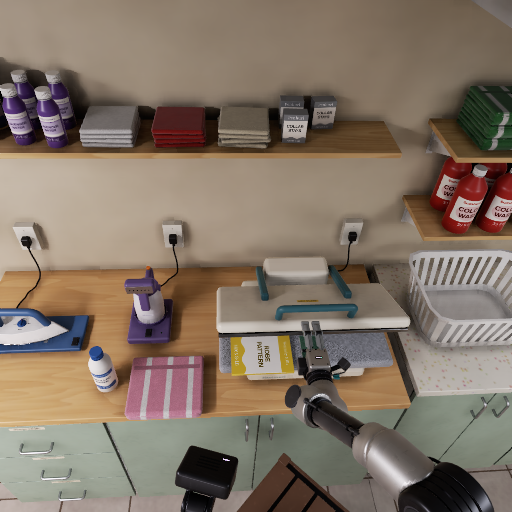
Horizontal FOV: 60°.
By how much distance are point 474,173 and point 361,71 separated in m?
0.475

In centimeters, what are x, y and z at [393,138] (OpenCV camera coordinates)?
(42.4, -36.2, 135.2)

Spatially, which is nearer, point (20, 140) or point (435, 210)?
point (20, 140)

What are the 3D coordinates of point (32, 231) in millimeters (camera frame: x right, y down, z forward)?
(-825, -90, 1619)

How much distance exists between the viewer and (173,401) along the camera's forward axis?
4.518ft

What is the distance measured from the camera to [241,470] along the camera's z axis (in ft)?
5.861

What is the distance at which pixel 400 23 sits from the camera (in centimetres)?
122.7

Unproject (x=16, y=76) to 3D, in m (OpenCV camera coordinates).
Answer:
(-0.652, -0.488, 1.194)

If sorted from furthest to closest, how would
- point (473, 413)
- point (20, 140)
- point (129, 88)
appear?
point (473, 413), point (129, 88), point (20, 140)

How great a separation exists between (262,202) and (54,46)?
81.3 centimetres

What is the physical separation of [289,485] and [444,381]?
64.4 centimetres

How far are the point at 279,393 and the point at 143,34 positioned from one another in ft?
3.803

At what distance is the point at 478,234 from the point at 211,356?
1.017 metres

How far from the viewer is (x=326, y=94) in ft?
4.454

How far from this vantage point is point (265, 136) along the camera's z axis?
49.22 inches

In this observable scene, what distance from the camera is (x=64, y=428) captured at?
1426 mm

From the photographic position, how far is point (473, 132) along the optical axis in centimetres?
133.2

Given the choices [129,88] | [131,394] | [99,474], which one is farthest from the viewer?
[99,474]

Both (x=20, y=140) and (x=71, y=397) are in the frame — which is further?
(x=71, y=397)

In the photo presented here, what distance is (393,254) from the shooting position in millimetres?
1881

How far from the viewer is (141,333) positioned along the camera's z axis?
1.560 metres

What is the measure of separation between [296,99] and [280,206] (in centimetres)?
44.4

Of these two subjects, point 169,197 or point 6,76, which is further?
point 169,197
